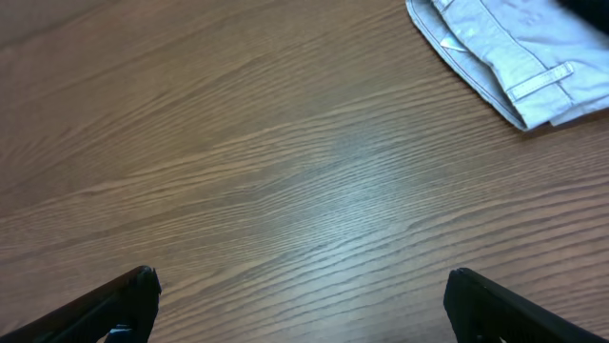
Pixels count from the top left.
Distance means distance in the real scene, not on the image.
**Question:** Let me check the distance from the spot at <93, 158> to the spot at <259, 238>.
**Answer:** I'd say 309 millimeters.

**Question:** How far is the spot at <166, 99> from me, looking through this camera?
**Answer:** Its depth is about 475 millimeters.

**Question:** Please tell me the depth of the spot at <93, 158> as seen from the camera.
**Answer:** 476 millimeters from the camera.

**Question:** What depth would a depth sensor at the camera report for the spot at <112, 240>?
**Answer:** 422 millimeters from the camera.

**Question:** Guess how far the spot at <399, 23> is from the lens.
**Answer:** About 410 millimeters from the camera.

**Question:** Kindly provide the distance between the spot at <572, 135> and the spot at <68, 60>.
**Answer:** Somewhere around 774 millimeters.

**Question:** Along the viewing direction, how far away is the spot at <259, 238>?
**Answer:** Maybe 370 millimeters.

